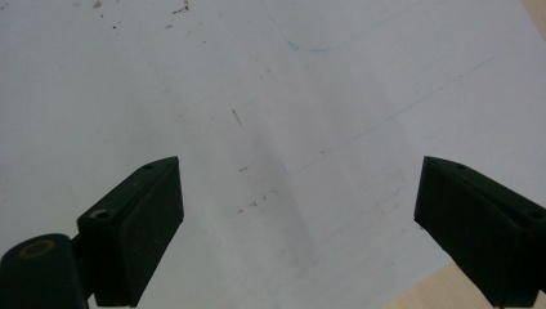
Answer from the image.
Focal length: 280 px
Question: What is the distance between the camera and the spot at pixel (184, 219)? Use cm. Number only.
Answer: 20.9

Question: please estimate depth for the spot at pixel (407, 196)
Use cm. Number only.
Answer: 22.2

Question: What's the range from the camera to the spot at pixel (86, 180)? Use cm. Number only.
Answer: 20.6

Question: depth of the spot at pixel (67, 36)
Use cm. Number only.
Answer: 21.3

